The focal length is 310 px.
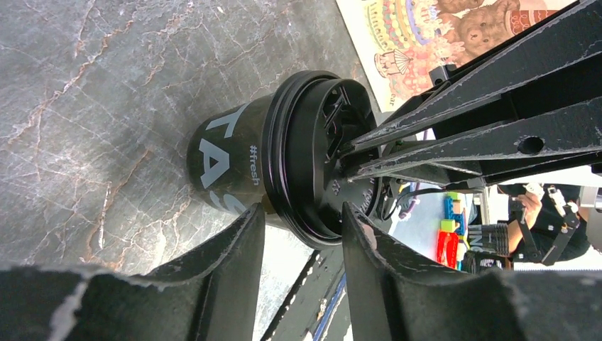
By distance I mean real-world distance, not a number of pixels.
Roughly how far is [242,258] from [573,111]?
0.466ft

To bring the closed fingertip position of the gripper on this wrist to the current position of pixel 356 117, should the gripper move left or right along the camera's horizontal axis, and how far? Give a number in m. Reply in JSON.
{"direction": "right", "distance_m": 0.029}

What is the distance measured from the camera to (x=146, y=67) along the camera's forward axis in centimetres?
17.6

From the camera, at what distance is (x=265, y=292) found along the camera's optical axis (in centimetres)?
25.4

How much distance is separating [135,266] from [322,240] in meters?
0.11

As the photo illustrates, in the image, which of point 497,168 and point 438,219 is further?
point 438,219

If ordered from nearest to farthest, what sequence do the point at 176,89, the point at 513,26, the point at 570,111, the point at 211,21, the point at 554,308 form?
the point at 554,308
the point at 570,111
the point at 176,89
the point at 211,21
the point at 513,26

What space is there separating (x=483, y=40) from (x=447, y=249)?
0.52m

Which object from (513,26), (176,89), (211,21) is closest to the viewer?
(176,89)

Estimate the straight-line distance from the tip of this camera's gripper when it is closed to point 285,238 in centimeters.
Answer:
13.2

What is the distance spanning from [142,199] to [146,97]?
0.06m

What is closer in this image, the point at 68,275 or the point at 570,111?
the point at 68,275

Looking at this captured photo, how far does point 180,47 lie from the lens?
19.2 cm

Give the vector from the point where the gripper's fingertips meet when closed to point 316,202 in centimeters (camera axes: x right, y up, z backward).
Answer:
(0.7, 0.5, 1.7)

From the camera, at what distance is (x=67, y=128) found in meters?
0.14

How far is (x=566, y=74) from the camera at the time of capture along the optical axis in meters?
0.14

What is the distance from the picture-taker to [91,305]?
32 mm

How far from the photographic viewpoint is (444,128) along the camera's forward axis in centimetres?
18.8

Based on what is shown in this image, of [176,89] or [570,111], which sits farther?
[176,89]

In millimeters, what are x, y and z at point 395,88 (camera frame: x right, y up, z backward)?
(119, 110, -408)

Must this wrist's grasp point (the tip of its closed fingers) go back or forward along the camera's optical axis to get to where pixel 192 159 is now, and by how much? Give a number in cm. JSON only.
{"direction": "forward", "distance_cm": 3.8}

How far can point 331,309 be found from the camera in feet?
1.08

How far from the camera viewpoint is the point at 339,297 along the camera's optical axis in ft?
1.12

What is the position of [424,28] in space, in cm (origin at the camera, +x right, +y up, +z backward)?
(13.0, 15.6, -33.4)

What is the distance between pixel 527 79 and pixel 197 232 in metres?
0.20

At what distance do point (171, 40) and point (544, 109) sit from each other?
20.8cm

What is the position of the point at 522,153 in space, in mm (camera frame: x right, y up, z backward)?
(95, 8, -134)
